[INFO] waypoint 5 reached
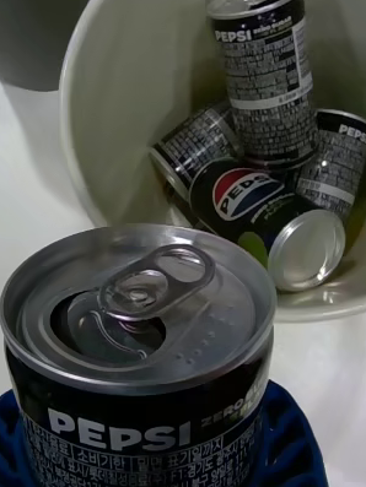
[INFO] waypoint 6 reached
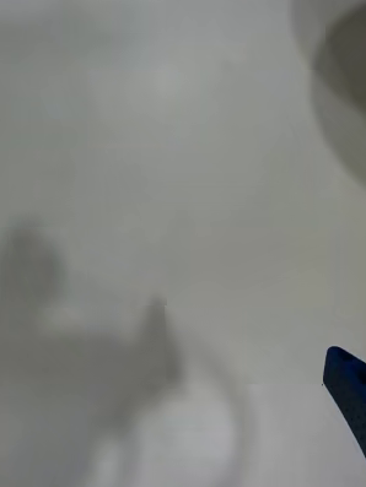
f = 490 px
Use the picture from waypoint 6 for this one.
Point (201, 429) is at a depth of 0.347m.
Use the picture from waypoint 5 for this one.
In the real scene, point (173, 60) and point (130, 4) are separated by 0.062m, point to point.
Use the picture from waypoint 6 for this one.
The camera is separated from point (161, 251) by 0.377m.
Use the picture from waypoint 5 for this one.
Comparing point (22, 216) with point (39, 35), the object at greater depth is point (22, 216).
